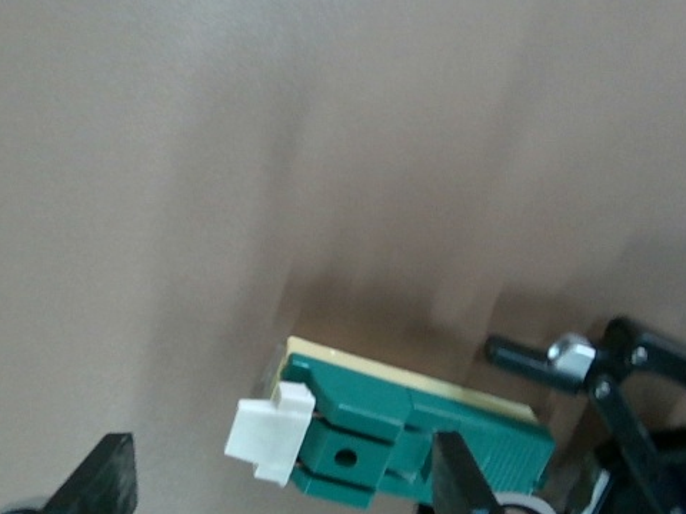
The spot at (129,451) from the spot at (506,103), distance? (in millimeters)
187
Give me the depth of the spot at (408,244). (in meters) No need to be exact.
0.24
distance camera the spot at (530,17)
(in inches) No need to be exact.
9
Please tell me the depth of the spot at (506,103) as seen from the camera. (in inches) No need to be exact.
9
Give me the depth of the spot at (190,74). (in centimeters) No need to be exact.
21
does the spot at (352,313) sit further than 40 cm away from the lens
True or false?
false
